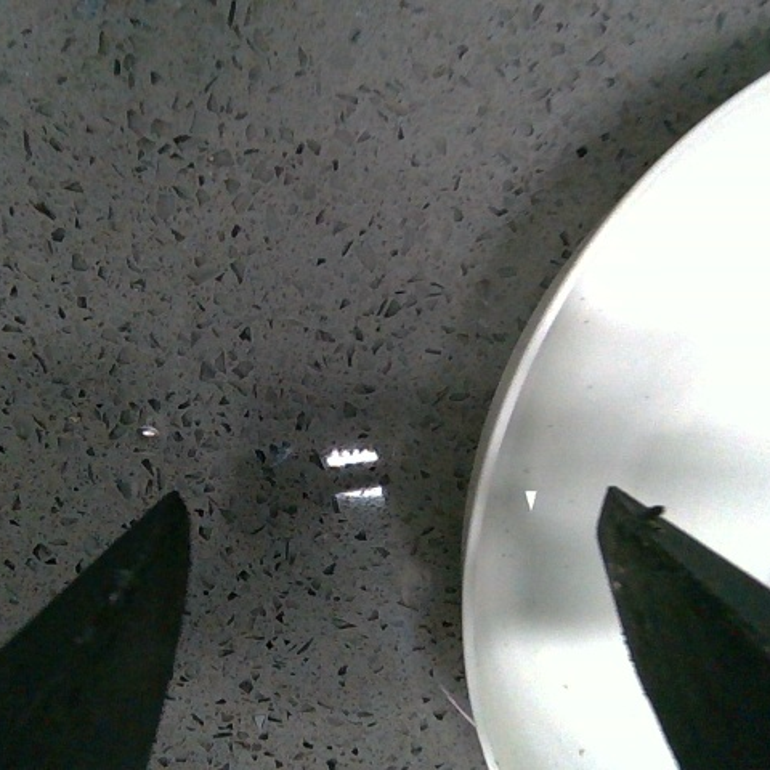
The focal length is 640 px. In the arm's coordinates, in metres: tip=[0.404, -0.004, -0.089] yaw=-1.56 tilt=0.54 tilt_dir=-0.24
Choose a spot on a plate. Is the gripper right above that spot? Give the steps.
Plate: at (671, 376)
Spot straight below the gripper: (372, 496)
Error right in the image ≈ 0.056 m
Error up in the image ≈ 0.023 m
Image right, in the arm's axes = (cos(yaw), sin(yaw)) = (cos(-1.56), sin(-1.56)) = (0.011, -1.000)
Image up, in the arm's axes = (-sin(yaw), cos(yaw)) = (1.000, 0.011)
Move = error right × image right + error up × image up = 0.056 × (0.011, -1.000) + 0.023 × (1.000, 0.011) = (0.024, -0.056) m
Goal = tip + move = (0.404, -0.004) + (0.024, -0.056) = (0.428, -0.060) m
Length of the move = √(0.024² + (-0.056)²) = 0.061 m
Lined up (within 0.02 m)? 0.061 ≥ 0.02, so no
